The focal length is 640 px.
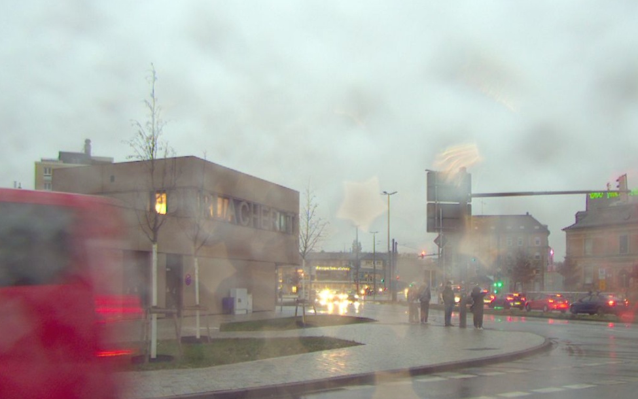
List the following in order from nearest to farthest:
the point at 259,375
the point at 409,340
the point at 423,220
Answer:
the point at 259,375, the point at 409,340, the point at 423,220

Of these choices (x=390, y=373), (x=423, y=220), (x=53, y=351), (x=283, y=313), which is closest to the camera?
(x=53, y=351)

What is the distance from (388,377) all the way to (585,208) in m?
55.8

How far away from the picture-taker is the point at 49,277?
361 centimetres

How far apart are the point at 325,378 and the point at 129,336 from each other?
250 inches

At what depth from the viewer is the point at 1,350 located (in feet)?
11.1

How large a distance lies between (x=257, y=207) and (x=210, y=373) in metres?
28.3

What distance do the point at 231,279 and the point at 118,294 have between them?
31164 mm

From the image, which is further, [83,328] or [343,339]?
[343,339]

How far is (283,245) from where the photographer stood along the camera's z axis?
40.8 meters

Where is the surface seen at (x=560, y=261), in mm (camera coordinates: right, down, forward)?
(22406, 5661, 60852)

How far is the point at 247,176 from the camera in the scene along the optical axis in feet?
121

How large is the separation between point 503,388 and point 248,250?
28.8 metres

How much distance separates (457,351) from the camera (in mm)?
13112

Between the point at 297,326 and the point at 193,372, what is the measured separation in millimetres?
12102

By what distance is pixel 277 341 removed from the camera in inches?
664

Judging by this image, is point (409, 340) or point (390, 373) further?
point (409, 340)

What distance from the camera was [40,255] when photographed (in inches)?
140

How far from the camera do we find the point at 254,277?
3715 centimetres

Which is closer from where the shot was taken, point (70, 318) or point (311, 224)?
point (70, 318)

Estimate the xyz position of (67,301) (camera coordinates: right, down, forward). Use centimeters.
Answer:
(-146, 56, 363)

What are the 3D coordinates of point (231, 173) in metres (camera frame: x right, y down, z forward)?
(-4.78, -1.36, 35.00)

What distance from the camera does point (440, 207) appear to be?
26562 mm
